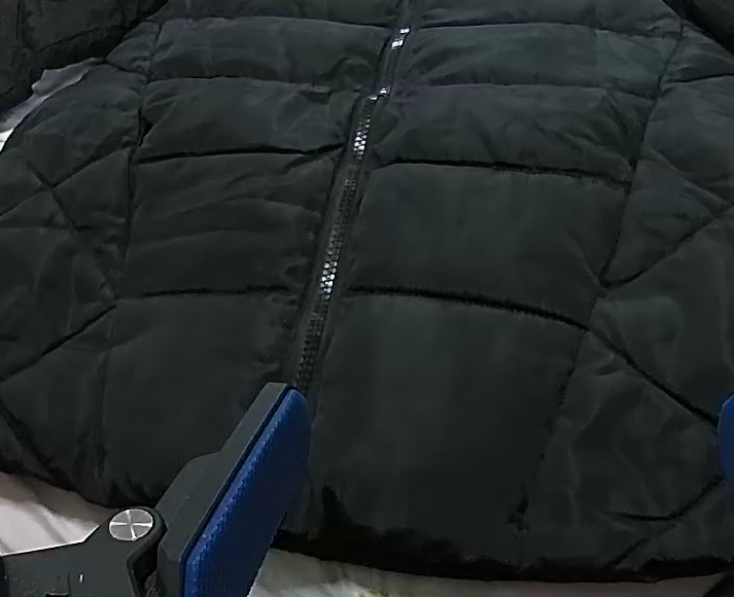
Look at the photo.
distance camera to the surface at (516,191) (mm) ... 296
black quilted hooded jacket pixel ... (411,197)
